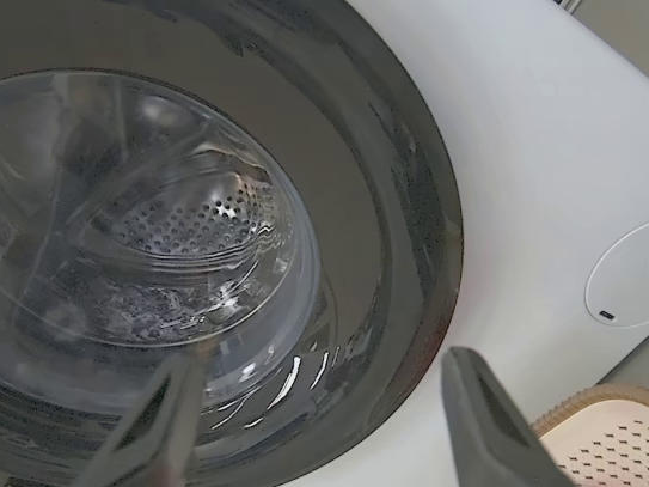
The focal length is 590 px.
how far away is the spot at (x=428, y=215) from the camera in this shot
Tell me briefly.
16.9 in or so.
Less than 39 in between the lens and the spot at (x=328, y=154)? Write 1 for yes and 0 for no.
1
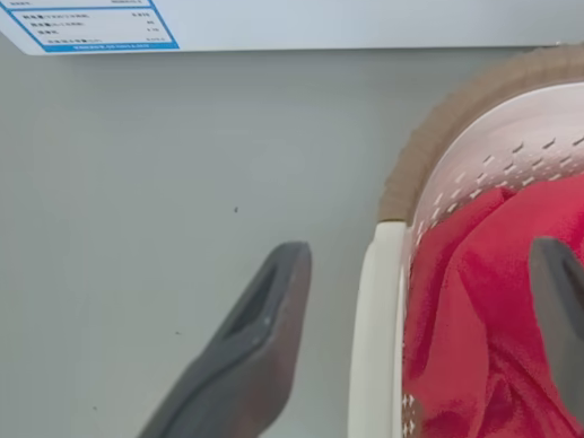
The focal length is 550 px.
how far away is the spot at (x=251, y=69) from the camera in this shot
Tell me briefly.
13.6 in or so.
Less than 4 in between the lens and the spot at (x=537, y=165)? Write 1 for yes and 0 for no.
0
